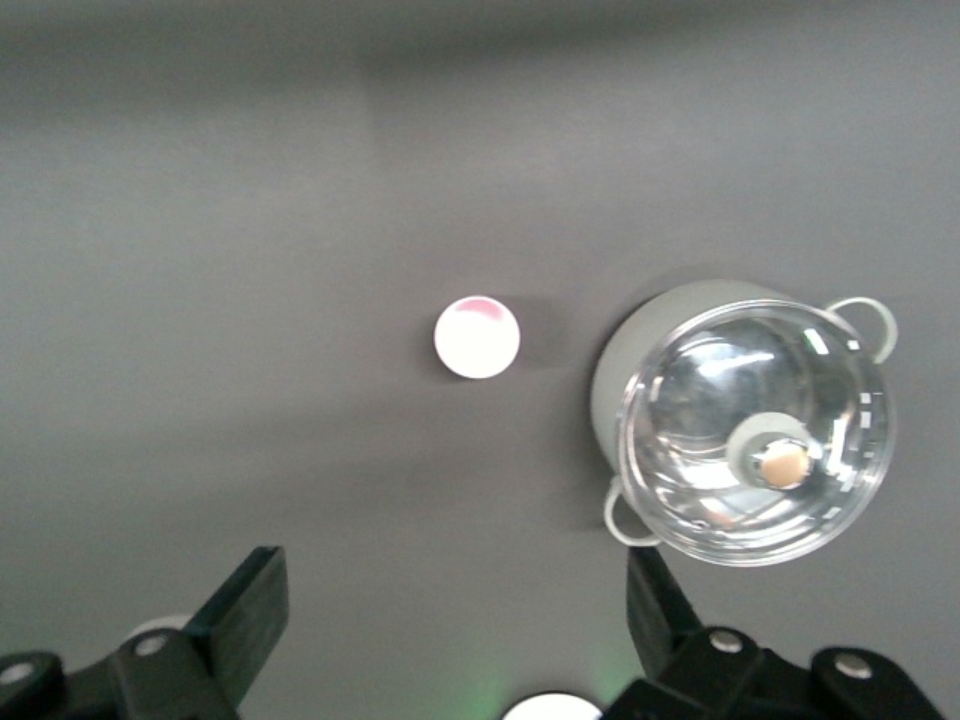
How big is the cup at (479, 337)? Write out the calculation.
Actual span ≈ 8.2 cm
Opposite edges: (434, 337), (521, 337)
Span in the image = 521 - 434 = 87 px
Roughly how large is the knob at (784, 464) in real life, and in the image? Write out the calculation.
Actual span ≈ 3.8 cm
Opposite edges: (761, 458), (808, 472)
Span in the image = sqrt((808 - 761)^2 + (472 - 458)^2) = 49 px
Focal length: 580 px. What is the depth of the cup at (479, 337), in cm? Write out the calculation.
Distance = focal length * actual span / span in the image = 580 * 8.2 / 87 = 54.7 cm
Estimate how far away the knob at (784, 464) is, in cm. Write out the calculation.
Distance = focal length * actual span / span in the image = 580 * 3.8 / 49 = 45.0 cm
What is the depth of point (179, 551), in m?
0.686
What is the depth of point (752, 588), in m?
0.699
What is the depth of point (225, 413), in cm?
64.5
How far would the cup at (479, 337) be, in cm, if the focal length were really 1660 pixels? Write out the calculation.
Distance = focal length * actual span / span in the image = 1660 * 8.2 / 87 = 156.5 cm
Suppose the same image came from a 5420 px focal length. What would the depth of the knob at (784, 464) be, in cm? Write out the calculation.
Distance = focal length * actual span / span in the image = 5420 * 3.8 / 49 = 420.3 cm
